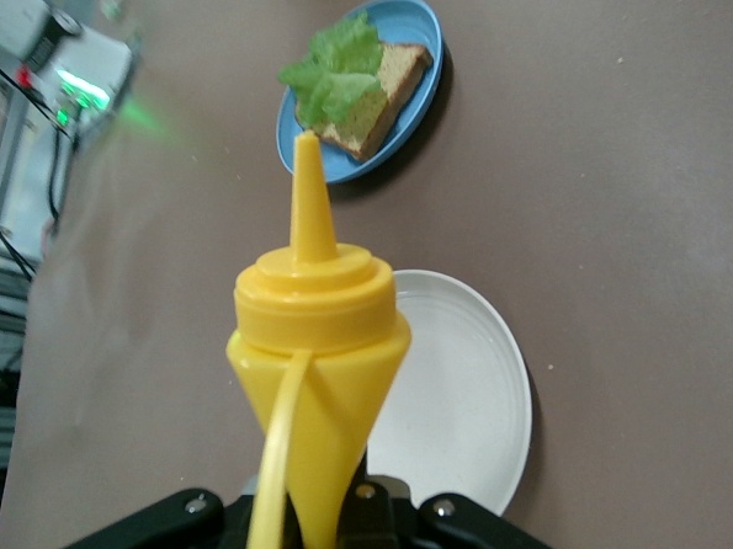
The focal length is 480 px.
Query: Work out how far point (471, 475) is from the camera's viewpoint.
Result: 29.8 centimeters
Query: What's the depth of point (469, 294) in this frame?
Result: 32.0 centimeters
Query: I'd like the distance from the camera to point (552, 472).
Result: 27.5 centimeters
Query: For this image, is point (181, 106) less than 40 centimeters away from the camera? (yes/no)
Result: no
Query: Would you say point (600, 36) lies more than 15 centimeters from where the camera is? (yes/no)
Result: yes
